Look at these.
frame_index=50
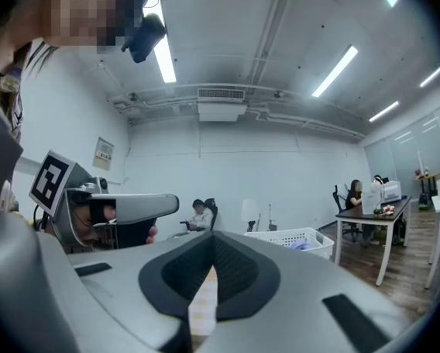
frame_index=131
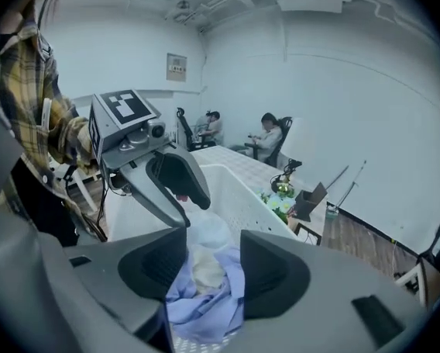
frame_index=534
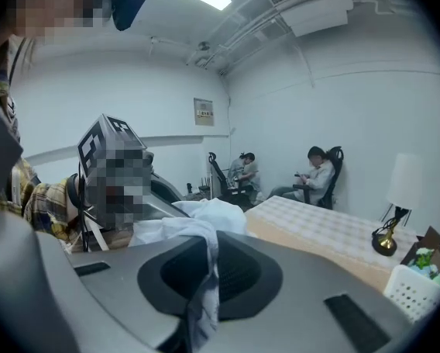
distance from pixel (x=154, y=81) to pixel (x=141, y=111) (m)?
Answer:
0.56
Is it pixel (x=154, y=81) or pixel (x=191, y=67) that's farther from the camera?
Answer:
pixel (x=191, y=67)
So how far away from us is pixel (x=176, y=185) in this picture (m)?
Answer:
1.94
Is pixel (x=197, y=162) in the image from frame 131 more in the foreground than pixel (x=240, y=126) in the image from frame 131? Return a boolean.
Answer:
True
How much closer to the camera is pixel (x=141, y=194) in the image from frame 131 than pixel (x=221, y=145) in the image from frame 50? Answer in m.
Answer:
2.16
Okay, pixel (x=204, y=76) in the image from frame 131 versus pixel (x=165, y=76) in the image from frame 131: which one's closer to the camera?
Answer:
pixel (x=165, y=76) in the image from frame 131
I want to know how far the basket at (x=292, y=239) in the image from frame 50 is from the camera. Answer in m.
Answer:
0.50
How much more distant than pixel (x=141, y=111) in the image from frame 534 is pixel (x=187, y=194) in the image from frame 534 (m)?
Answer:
0.68
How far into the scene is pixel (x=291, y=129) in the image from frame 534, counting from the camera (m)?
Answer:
1.41
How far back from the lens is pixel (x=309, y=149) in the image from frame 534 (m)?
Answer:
1.29
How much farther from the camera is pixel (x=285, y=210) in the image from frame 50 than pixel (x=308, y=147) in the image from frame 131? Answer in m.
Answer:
1.73
